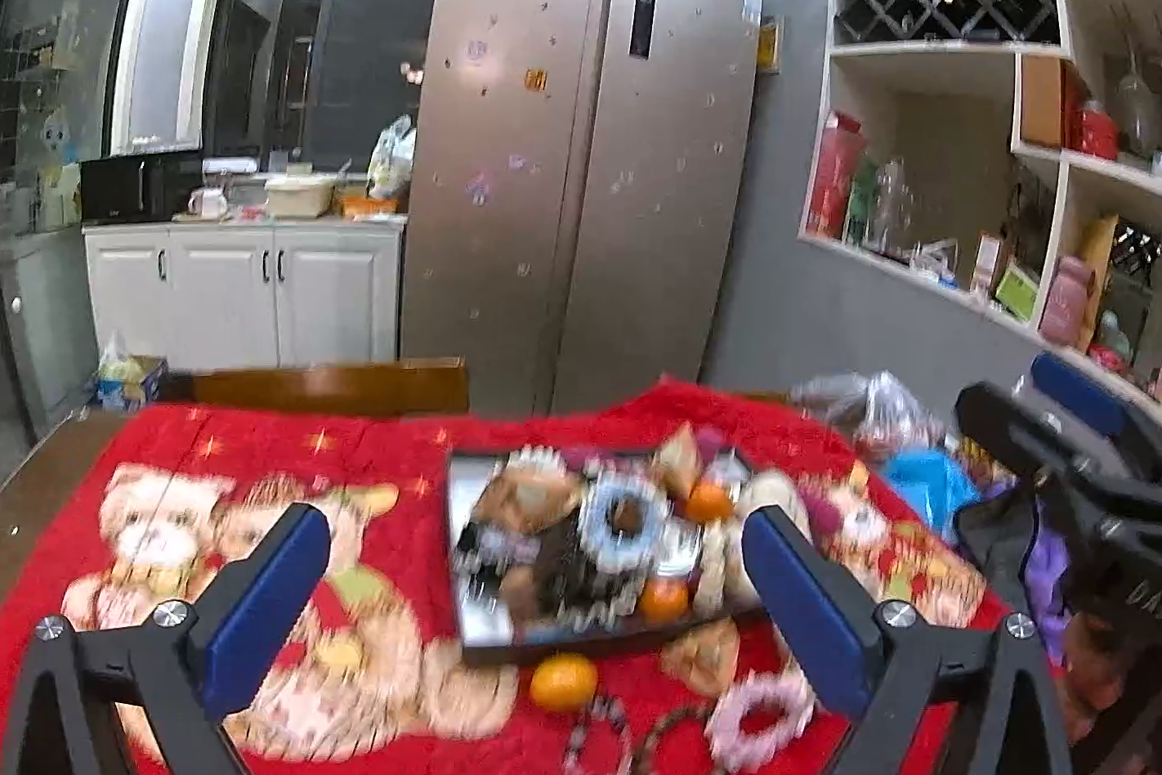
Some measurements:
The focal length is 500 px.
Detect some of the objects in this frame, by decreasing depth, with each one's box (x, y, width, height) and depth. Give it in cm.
1. clear plastic bag: [98, 331, 47, 52]; 144.4 cm
2. black microwave: [81, 150, 122, 74]; 133.5 cm
3. clear plastic bag: [789, 373, 157, 88]; 61.5 cm
4. blue plastic bag: [881, 449, 100, 95]; 44.3 cm
5. black tray: [445, 450, 321, 216]; 30.7 cm
6. pink scrunchie: [704, 669, 112, 104]; 24.2 cm

